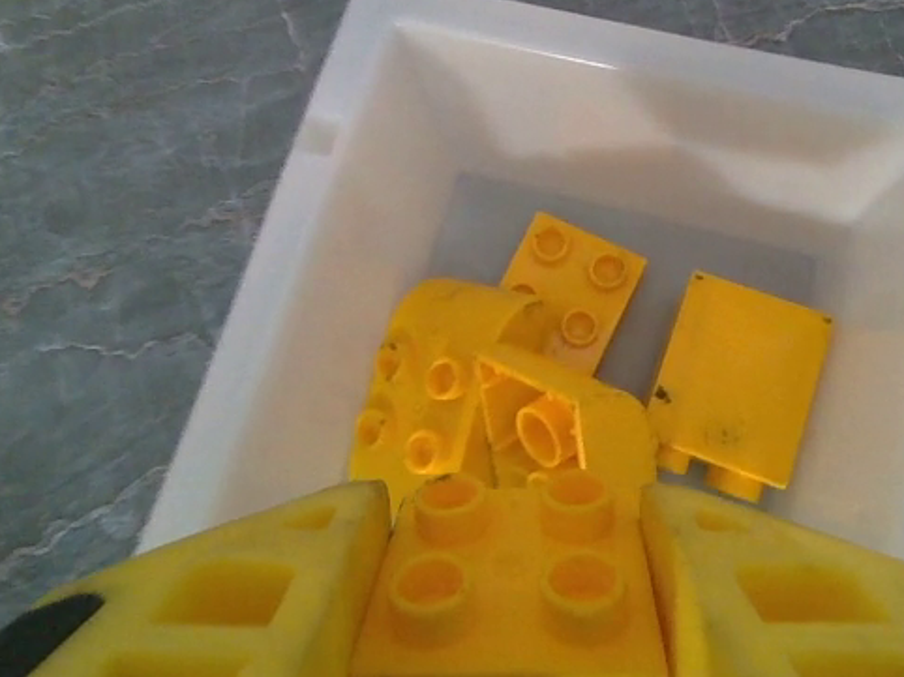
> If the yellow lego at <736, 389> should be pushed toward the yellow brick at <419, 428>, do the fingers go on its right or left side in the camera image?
Right.
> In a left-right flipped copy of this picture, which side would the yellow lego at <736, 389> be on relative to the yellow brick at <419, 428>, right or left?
Left.
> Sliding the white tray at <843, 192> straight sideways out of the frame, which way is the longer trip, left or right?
Left.
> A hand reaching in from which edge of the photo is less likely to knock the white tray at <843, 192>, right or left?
Left.
